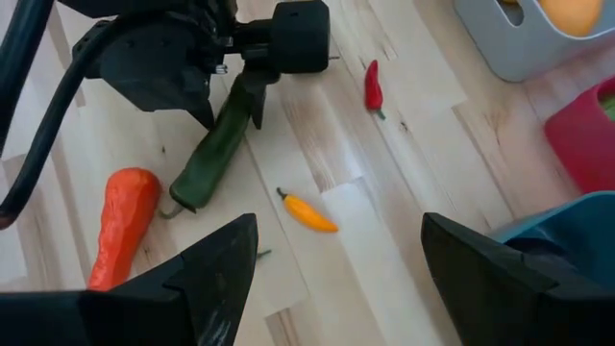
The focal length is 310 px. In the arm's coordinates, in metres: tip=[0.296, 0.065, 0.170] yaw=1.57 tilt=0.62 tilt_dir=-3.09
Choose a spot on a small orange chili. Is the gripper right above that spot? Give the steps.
Small orange chili: pixel (309, 212)
Going straight down, the gripper lands at: (330, 246)
Offset right in the image ≈ -0.017 m
Offset up in the image ≈ 0.028 m
Image right, in the arm's axes = (cos(yaw), sin(yaw)) = (cos(1.57), sin(1.57)) = (0.001, 1.000)
Image up, in the arm's axes = (-sin(yaw), cos(yaw)) = (-1.000, 0.001)
Move = offset right × image right + offset up × image up = -0.017 × (0.001, 1.000) + 0.028 × (-1.000, 0.001) = (-0.028, -0.017) m
Goal = tip + move = (0.296, 0.065) + (-0.028, -0.017) = (0.268, 0.048) m
Distance to move = √((-0.028)² + (-0.017)²) = 0.033 m
Lined up (within 0.02 m)? 0.033 ≥ 0.02, so no
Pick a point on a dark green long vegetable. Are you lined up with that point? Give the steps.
Dark green long vegetable: pixel (212, 153)
Going straight down, the gripper lands at: (330, 246)
Offset right in the image ≈ -0.098 m
Offset up in the image ≈ 0.075 m
Image right, in the arm's axes = (cos(yaw), sin(yaw)) = (cos(1.57), sin(1.57)) = (0.001, 1.000)
Image up, in the arm's axes = (-sin(yaw), cos(yaw)) = (-1.000, 0.001)
Move = offset right × image right + offset up × image up = -0.098 × (0.001, 1.000) + 0.075 × (-1.000, 0.001) = (-0.075, -0.098) m
Goal = tip + move = (0.296, 0.065) + (-0.075, -0.098) = (0.221, -0.033) m
Distance to move = √((-0.075)² + (-0.098)²) = 0.123 m
Lined up (within 0.02 m)? 0.123 ≥ 0.02, so no
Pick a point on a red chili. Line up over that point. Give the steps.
Red chili: pixel (373, 86)
Going straight down, the gripper lands at: (330, 246)
Offset right in the image ≈ 0.044 m
Offset up in the image ≈ 0.150 m
Image right, in the arm's axes = (cos(yaw), sin(yaw)) = (cos(1.57), sin(1.57)) = (0.001, 1.000)
Image up, in the arm's axes = (-sin(yaw), cos(yaw)) = (-1.000, 0.001)
Move = offset right × image right + offset up × image up = 0.044 × (0.001, 1.000) + 0.150 × (-1.000, 0.001) = (-0.150, 0.044) m
Goal = tip + move = (0.296, 0.065) + (-0.150, 0.044) = (0.146, 0.109) m
Distance to move = √((-0.150)² + 0.044²) = 0.156 m
Lined up before the move (within 0.02 m)? 0.156 ≥ 0.02, so no
